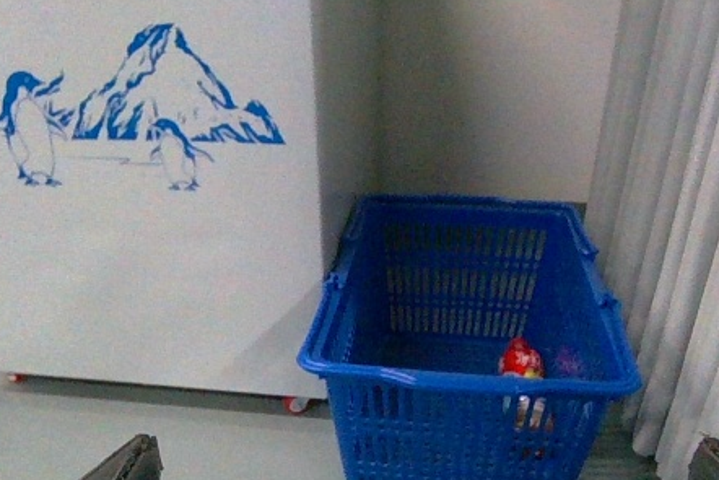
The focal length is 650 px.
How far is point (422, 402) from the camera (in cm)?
68.6
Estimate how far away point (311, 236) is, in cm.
76.0
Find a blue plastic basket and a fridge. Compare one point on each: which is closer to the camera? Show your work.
Blue plastic basket: at (440, 279), depth ≈ 104.1 cm
Fridge: at (129, 103), depth ≈ 69.8 cm
Comparison: 69.8 < 104.1
Closer to the camera: fridge
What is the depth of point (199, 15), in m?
0.642
